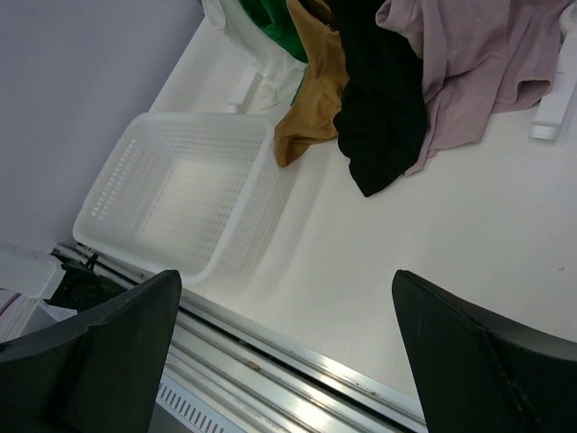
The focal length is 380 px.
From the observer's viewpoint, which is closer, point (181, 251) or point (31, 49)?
point (181, 251)

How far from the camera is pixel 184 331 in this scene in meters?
0.584

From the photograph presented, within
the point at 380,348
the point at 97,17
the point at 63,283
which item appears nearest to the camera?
the point at 380,348

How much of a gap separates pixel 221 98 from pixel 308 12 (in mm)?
370

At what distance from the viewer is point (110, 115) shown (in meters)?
0.892

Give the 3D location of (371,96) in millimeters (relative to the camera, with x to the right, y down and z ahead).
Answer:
(113, -163, 515)

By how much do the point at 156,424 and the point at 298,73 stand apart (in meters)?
0.635

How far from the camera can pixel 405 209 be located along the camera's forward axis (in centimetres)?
50.2

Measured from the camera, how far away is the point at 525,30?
1.686ft

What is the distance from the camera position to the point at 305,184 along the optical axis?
0.597m

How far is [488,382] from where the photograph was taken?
0.251ft

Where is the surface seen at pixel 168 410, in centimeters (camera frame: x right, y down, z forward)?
(-17.5, 28.3, 53.8)

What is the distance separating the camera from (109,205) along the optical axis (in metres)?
0.698

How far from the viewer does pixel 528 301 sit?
0.395 m

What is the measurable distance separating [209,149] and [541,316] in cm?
55.3

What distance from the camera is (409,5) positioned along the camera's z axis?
0.403 m

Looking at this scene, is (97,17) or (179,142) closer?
(179,142)

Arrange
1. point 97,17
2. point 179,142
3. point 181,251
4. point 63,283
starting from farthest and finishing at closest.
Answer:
point 97,17 → point 179,142 → point 181,251 → point 63,283

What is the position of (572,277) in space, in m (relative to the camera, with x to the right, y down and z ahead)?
(0.298, 0.064, 0.386)

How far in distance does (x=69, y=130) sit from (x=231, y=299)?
1.851 ft

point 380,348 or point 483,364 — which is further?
point 380,348

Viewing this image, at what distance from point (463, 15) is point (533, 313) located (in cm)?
34.5

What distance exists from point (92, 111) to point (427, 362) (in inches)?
36.71
